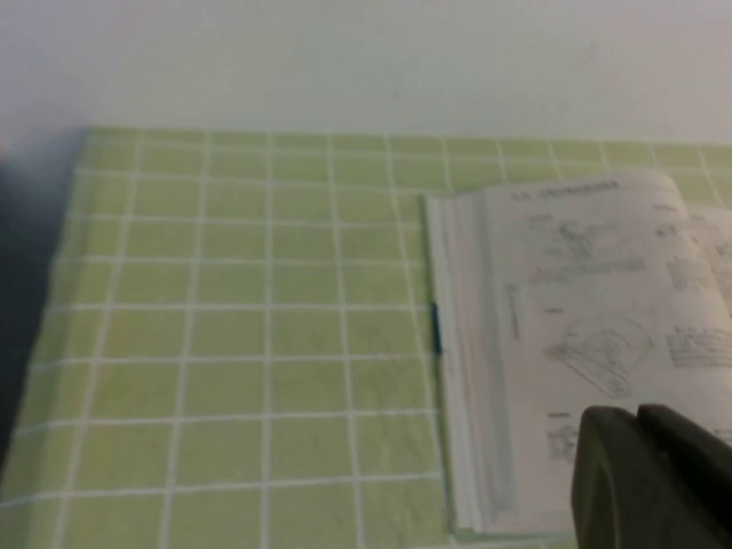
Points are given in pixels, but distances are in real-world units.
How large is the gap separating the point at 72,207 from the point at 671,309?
428 millimetres

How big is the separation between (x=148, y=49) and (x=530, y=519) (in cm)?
42.1

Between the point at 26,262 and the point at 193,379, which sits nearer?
the point at 193,379

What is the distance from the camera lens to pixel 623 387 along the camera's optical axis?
0.434 m

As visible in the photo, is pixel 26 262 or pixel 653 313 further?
pixel 26 262

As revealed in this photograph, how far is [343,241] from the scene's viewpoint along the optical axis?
1.705 ft

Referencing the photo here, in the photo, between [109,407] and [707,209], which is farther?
[707,209]

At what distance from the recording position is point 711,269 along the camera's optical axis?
530 millimetres

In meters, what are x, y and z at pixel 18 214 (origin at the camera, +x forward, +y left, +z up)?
(0.633, 0.311, 0.063)

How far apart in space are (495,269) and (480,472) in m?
0.166

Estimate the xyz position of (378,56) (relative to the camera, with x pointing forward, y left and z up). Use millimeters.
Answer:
(553, -13, 181)

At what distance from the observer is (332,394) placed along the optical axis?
0.425m

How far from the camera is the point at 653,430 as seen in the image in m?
0.100

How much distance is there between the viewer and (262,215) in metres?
0.527

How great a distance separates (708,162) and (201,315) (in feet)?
1.621

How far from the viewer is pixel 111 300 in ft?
1.484

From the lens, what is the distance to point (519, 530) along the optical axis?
0.377 m

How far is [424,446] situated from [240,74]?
326 mm

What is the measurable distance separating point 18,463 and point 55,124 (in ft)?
0.990

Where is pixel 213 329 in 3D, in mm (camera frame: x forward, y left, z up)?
(447, 96, -30)

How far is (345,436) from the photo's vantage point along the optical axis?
0.407m
